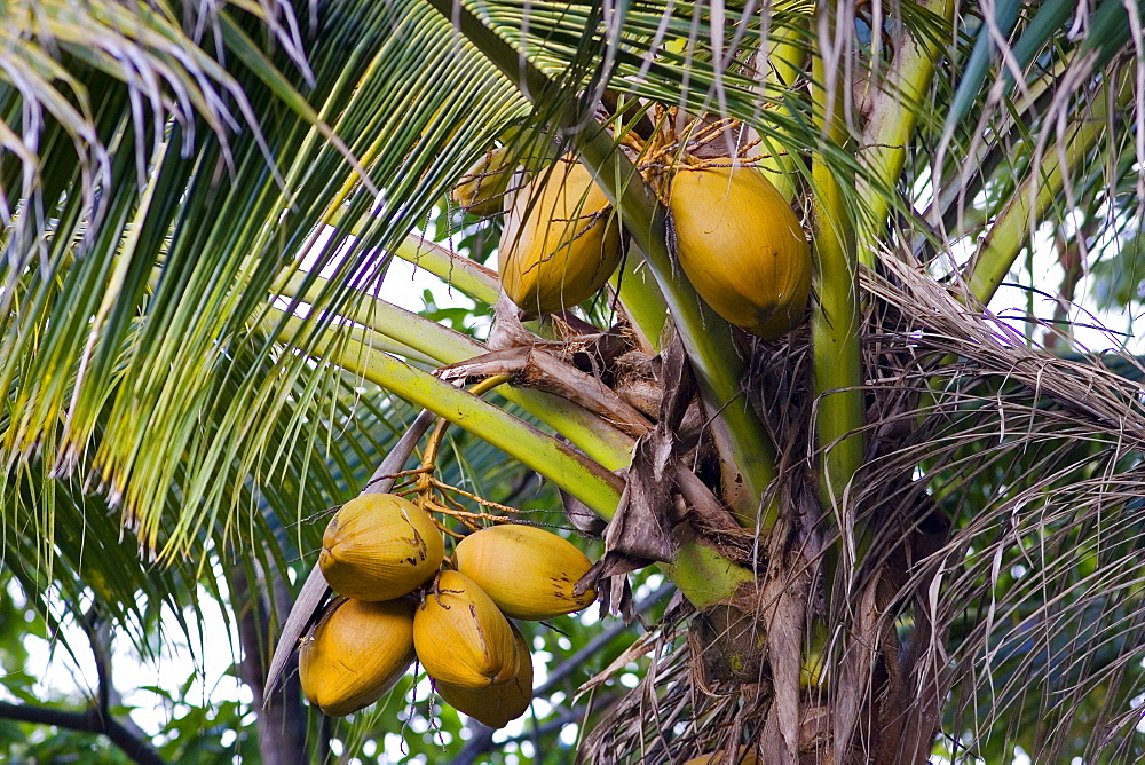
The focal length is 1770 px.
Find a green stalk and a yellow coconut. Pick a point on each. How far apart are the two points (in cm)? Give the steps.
Green stalk: pixel (835, 306), depth ≈ 248.1 cm
Yellow coconut: pixel (742, 247), depth ≈ 218.7 cm
Gap in the image plane ≈ 16.9 cm
Depth gap = 248.1 - 218.7 = 29.4 cm
Total distance = √(gap in the image plane² + depth gap²) = √(16.9² + 29.4²) = 33.9 cm
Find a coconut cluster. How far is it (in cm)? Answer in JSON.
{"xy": [703, 217], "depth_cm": 219.8}
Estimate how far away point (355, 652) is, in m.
2.449
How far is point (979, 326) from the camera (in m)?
2.524
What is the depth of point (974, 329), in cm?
251.9
